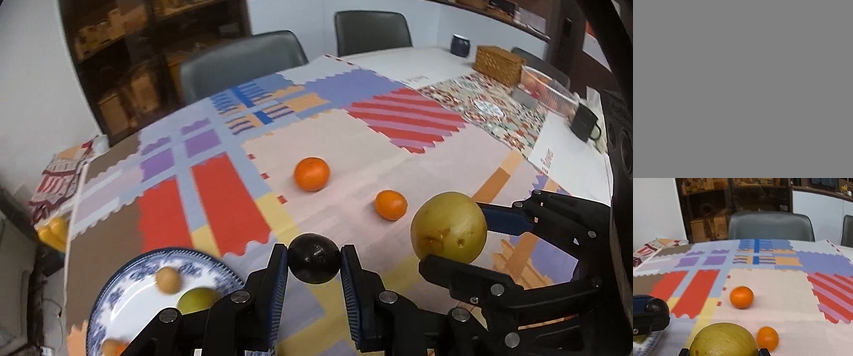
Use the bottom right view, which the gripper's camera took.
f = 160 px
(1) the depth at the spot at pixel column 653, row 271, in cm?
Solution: Approximately 44.7 cm
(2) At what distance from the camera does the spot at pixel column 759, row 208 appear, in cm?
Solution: Approximately 126.5 cm
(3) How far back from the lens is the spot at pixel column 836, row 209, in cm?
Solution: Approximately 97.2 cm
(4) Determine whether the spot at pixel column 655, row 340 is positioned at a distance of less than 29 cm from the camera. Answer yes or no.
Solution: Yes
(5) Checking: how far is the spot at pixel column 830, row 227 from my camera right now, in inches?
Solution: Approximately 40.8 in
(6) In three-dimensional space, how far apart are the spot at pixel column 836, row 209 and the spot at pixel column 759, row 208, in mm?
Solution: Approximately 604 mm
